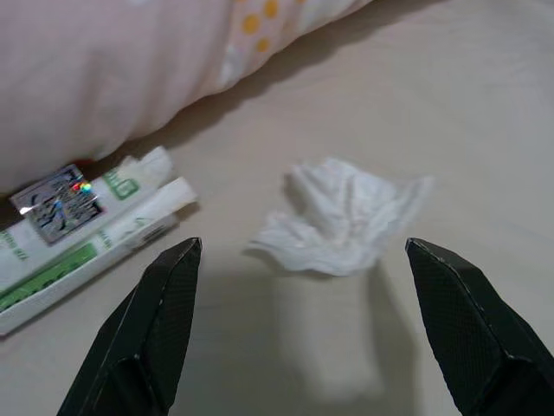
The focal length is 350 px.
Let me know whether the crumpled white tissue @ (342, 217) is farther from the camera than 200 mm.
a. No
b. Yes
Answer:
a. No
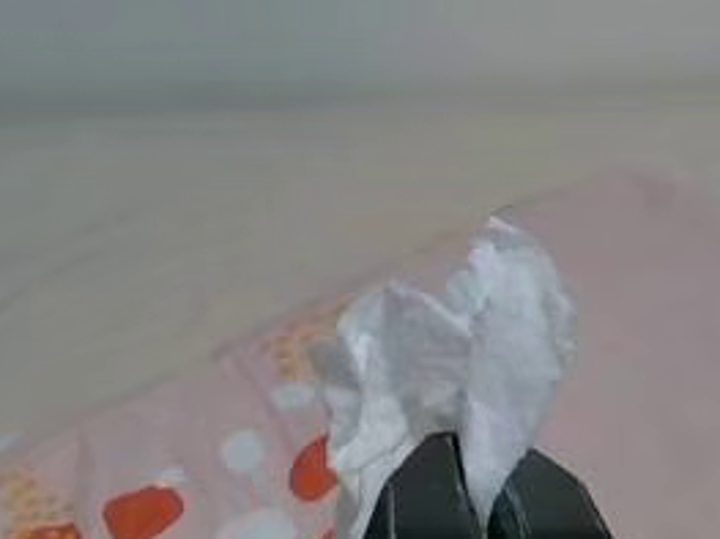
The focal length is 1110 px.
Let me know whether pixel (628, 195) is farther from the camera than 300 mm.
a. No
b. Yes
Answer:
b. Yes
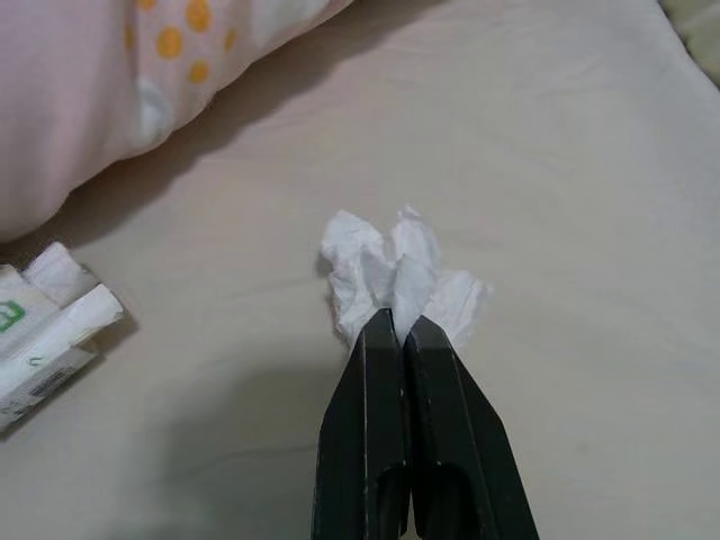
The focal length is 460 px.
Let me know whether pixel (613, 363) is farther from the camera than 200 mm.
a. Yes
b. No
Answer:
b. No
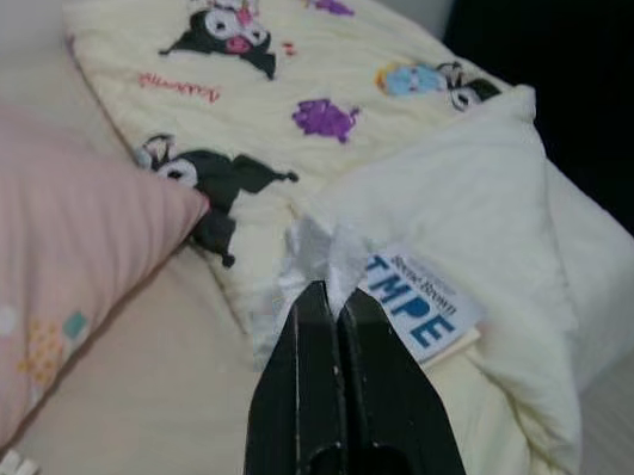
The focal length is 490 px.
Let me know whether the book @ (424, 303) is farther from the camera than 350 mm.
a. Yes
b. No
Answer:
a. Yes
